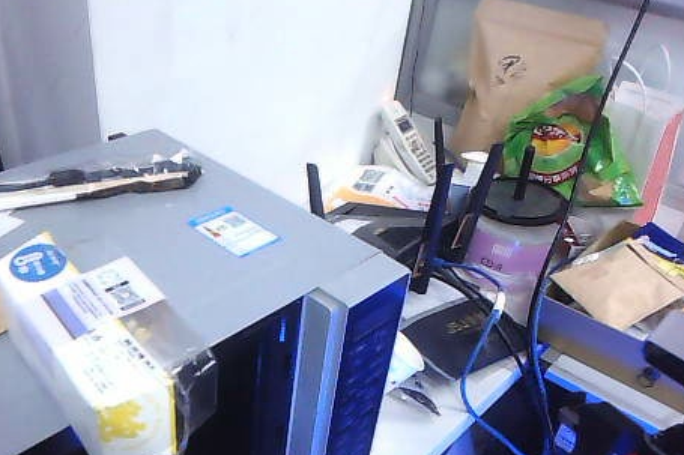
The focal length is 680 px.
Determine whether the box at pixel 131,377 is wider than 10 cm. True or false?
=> false
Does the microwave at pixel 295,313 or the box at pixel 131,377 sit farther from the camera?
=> Farther: the microwave
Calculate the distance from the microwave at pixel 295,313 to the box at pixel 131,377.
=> The distance is about 18.9 cm.
